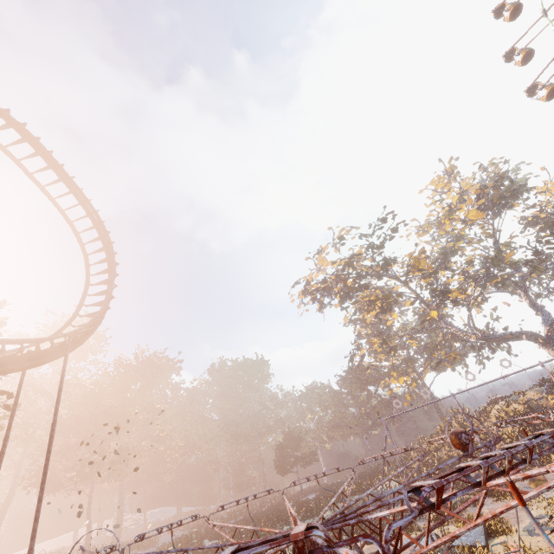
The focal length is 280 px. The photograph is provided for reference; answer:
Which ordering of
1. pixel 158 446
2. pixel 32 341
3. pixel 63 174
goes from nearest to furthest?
1. pixel 32 341
2. pixel 63 174
3. pixel 158 446

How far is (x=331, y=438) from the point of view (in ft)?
202

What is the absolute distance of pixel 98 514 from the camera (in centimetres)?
6825

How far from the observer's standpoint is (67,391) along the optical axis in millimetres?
47031

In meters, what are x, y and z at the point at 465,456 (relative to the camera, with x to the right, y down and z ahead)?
(4.28, 4.08, 6.30)

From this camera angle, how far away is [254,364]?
202ft

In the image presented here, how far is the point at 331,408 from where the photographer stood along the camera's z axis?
5953 centimetres

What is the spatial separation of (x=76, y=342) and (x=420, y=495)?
17.8 meters

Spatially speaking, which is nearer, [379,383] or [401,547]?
[401,547]

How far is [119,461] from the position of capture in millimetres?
45844

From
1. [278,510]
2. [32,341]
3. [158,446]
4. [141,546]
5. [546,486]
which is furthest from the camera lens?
[158,446]

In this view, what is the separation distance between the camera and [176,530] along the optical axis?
53.0 m

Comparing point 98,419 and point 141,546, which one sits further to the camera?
point 98,419

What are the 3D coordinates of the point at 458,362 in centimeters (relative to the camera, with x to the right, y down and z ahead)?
(3488, 1640, 5328)

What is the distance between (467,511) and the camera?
57.8 feet

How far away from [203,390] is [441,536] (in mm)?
73263

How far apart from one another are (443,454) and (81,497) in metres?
80.9

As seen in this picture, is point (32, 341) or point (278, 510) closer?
point (32, 341)

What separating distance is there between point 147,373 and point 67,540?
5485 cm

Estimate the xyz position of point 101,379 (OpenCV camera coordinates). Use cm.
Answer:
(-4161, 2435, 6575)

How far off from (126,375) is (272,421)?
106 feet

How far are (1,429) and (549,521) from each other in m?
32.5

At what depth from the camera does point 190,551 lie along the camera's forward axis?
78.8 ft
